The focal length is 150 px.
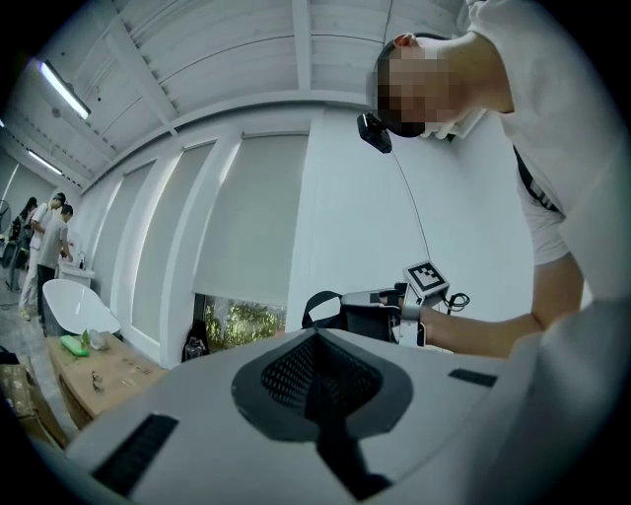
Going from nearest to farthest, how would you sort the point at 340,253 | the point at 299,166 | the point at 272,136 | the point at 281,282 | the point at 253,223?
the point at 340,253, the point at 281,282, the point at 253,223, the point at 299,166, the point at 272,136

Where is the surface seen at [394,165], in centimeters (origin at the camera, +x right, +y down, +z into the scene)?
(60.2, -66.4, 95.1)

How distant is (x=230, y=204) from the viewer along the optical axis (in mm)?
1099

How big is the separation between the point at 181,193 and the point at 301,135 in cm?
137.5

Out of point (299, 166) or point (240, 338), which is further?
point (299, 166)

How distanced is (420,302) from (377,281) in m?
0.559

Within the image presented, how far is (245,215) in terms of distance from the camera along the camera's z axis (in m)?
1.065

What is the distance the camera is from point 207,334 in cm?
100.2

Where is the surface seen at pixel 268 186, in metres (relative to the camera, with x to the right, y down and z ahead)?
(-0.380, -0.541, 1.130)

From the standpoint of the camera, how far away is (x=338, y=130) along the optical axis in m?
1.060

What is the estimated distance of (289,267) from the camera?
949mm

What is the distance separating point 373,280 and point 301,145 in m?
1.368

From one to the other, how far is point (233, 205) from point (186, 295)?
782 millimetres

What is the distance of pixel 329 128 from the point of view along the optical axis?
1.068 meters

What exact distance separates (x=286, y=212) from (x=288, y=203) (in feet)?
0.256

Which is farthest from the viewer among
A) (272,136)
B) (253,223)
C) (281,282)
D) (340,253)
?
(272,136)

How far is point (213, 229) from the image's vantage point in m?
1.045

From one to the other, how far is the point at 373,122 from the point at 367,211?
575mm

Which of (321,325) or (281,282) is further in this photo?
(281,282)

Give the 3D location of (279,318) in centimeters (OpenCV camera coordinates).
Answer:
(-25.9, 47.4, 101.6)

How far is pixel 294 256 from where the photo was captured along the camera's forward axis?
30.31 inches

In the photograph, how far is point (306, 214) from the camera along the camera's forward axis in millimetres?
832

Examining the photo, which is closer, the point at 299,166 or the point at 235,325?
the point at 235,325
